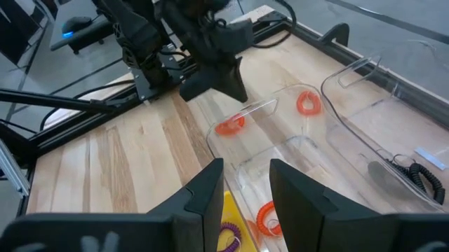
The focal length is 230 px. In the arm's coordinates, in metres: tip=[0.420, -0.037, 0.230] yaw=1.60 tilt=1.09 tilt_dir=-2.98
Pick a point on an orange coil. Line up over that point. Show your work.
Orange coil: pixel (275, 231)
Going straight down, the gripper lands: below the image
Gap right in the image ≈ -0.003 m
Gap up in the image ≈ 0.037 m
Image right, in the arm's axes = (cos(yaw), sin(yaw)) = (cos(1.60), sin(1.60)) = (-0.029, 1.000)
Image up, in the arm's axes = (-sin(yaw), cos(yaw)) = (-1.000, -0.029)
Move = gap right · image right + gap up · image up = -0.003 · (-0.029, 1.000) + 0.037 · (-1.000, -0.029) = (-0.037, -0.004) m
Goal = tip + move = (0.420, -0.037) + (-0.037, -0.004) = (0.383, -0.041) m
Distance to move = √((-0.037)² + (-0.004)²) = 0.037 m
Lined up already (within 0.02 m)? 0.037 ≥ 0.02, so no
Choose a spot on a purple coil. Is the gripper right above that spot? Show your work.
Purple coil: pixel (228, 226)
Going straight down, the gripper lands: below the image
Gap right in the image ≈ -0.069 m
Gap up in the image ≈ 0.048 m
Image right, in the arm's axes = (cos(yaw), sin(yaw)) = (cos(1.60), sin(1.60)) = (-0.029, 1.000)
Image up, in the arm's axes = (-sin(yaw), cos(yaw)) = (-1.000, -0.029)
Move = gap right · image right + gap up · image up = -0.069 · (-0.029, 1.000) + 0.048 · (-1.000, -0.029) = (-0.046, -0.070) m
Goal = tip + move = (0.420, -0.037) + (-0.046, -0.070) = (0.374, -0.107) m
Distance to move = √((-0.046)² + (-0.070)²) = 0.084 m
Lined up (within 0.02 m)? 0.084 ≥ 0.02, so no
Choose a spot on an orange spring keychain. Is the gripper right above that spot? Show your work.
Orange spring keychain: pixel (307, 94)
Going straight down, the gripper lands: below the image
Gap right in the image ≈ 0.094 m
Gap up in the image ≈ 0.285 m
Image right, in the arm's axes = (cos(yaw), sin(yaw)) = (cos(1.60), sin(1.60)) = (-0.029, 1.000)
Image up, in the arm's axes = (-sin(yaw), cos(yaw)) = (-1.000, -0.029)
Move = gap right · image right + gap up · image up = 0.094 · (-0.029, 1.000) + 0.285 · (-1.000, -0.029) = (-0.288, 0.086) m
Goal = tip + move = (0.420, -0.037) + (-0.288, 0.086) = (0.132, 0.049) m
Distance to move = √((-0.288)² + 0.086²) = 0.301 m
Lined up (within 0.02 m)? 0.301 ≥ 0.02, so no
